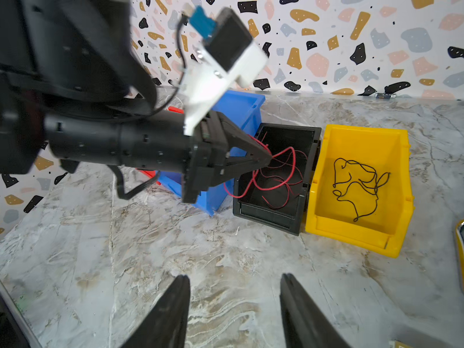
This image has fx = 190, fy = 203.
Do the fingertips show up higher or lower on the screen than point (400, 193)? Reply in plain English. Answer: In the photo, the fingertips appear lower than point (400, 193).
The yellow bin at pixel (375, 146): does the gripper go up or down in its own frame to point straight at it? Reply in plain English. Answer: To aim directly at the yellow bin at pixel (375, 146), the end effector must shift, in its own frame, down.
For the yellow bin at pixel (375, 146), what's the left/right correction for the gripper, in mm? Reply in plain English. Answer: Centering the tool tip on the yellow bin at pixel (375, 146) calls for a sideways translation of 244mm to the right.
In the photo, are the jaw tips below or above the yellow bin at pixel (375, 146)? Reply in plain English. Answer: In the photo, the jaw tips are below the yellow bin at pixel (375, 146).
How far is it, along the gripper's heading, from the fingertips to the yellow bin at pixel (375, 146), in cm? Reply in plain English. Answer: Along the gripper's pointing direction, the yellow bin at pixel (375, 146) lies ahead of the fingertips by 26.4cm.
